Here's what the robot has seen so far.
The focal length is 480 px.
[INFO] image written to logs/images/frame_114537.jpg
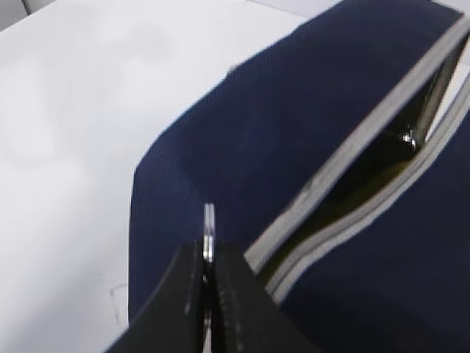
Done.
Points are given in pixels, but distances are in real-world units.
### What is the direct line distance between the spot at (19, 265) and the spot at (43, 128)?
My estimate is 6.9 inches.

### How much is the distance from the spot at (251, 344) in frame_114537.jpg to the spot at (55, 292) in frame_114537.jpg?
Best guess: 13.8 inches.

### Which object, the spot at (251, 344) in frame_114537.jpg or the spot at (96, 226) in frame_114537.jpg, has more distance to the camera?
The spot at (96, 226) in frame_114537.jpg is the farther one.

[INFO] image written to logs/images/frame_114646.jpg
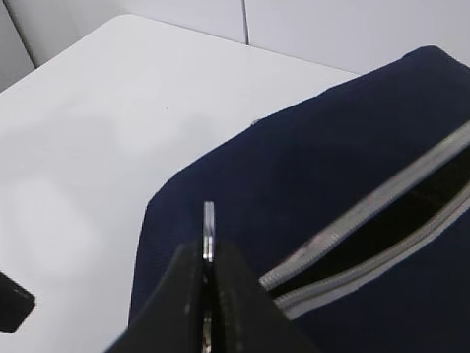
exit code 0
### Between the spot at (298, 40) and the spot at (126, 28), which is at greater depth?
The spot at (126, 28).

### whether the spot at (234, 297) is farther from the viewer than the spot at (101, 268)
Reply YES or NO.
NO

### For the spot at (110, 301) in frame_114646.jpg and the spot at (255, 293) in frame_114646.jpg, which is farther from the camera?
The spot at (110, 301) in frame_114646.jpg is deeper.

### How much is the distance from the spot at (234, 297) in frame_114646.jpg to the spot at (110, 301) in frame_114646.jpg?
Around 14.0 inches.

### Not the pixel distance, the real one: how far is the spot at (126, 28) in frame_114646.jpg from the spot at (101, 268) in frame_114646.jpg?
They're about 18.6 inches apart.

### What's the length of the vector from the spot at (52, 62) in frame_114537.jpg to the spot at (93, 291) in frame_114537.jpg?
Looks like 13.6 inches.

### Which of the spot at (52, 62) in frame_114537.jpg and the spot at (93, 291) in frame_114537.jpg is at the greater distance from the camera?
That would be the spot at (52, 62) in frame_114537.jpg.

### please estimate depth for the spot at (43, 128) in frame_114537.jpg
It's 20.5 inches away.

